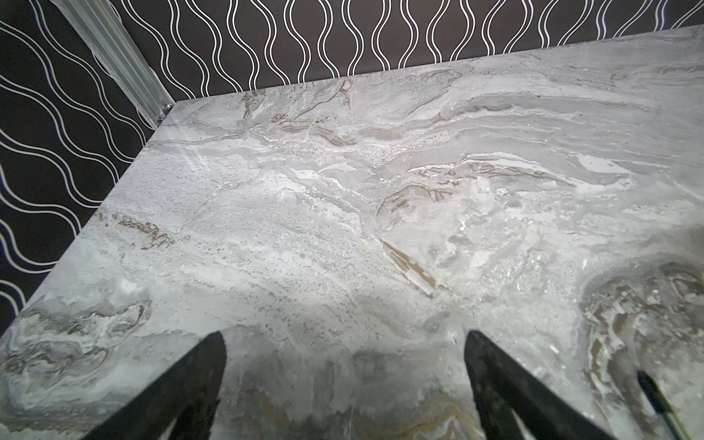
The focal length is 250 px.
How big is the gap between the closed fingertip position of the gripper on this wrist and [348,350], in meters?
0.056

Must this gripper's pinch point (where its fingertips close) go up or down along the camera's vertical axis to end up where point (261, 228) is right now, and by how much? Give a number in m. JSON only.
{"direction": "up", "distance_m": 0.038}

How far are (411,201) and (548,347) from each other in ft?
0.399

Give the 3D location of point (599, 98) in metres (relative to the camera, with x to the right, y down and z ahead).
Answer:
(0.273, -0.115, 0.266)

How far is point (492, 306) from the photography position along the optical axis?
150mm

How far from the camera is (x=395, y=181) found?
8.89 inches

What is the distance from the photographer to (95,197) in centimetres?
31.0

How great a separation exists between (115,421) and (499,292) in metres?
0.179

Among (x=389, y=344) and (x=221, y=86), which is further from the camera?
(x=221, y=86)

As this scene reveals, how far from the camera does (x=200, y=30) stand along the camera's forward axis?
13.94 inches

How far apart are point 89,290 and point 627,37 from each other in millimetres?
696

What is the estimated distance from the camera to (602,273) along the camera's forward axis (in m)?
0.155

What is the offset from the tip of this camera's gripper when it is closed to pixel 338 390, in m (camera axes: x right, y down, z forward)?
(-0.005, 0.039, 0.039)

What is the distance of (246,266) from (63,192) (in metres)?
0.267

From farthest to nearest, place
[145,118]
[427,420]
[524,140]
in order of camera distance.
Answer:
[145,118] > [524,140] > [427,420]

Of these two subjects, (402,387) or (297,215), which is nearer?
(402,387)

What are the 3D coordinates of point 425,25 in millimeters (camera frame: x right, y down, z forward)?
(113, -254, 357)

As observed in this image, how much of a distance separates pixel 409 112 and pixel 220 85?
316mm

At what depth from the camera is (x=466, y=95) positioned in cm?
30.0

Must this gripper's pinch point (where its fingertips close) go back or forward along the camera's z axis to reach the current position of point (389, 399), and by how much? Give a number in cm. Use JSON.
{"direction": "forward", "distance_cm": 3.4}

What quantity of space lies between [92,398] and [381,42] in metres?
0.455

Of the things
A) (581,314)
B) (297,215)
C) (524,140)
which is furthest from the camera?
(524,140)

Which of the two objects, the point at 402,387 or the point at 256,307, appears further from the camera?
the point at 256,307

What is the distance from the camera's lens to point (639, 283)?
149mm

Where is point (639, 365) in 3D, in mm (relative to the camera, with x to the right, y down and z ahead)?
(148, 73, 125)

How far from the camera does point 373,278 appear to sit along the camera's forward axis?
17.0cm

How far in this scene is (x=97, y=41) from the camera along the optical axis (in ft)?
1.081
